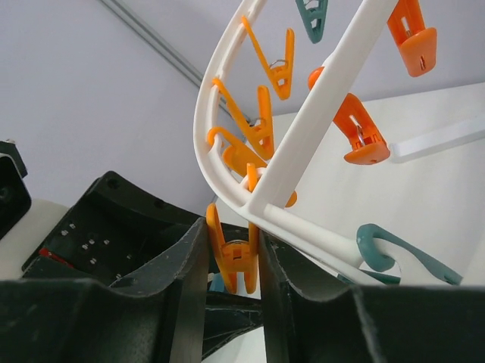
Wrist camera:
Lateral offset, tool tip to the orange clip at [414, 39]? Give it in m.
Looks like 0.094 metres to the right.
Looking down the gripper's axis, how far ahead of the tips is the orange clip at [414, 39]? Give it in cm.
About 7.6 centimetres, forward only.
